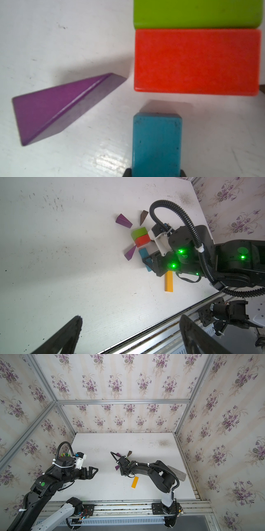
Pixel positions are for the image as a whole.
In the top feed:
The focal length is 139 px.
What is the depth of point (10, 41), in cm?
10.2
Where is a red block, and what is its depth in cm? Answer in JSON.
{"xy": [196, 60], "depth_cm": 6.7}
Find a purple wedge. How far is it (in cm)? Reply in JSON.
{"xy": [57, 108], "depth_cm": 7.5}
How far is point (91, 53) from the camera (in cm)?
9.8
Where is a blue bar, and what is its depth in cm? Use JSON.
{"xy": [157, 142], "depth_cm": 8.1}
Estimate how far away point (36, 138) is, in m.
0.08
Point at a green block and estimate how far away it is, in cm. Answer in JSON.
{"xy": [197, 1], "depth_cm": 6.6}
